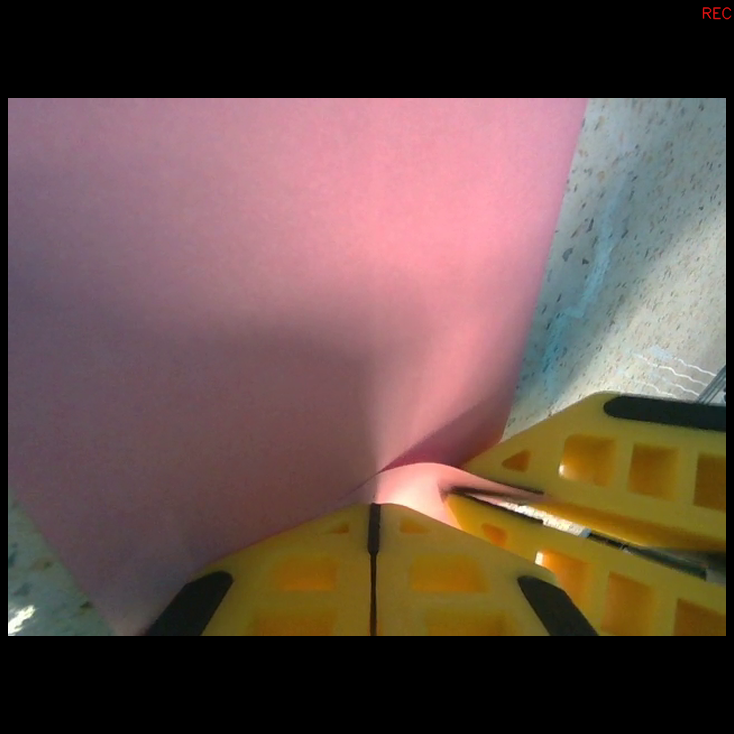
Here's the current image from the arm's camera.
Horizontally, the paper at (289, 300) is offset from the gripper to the left.
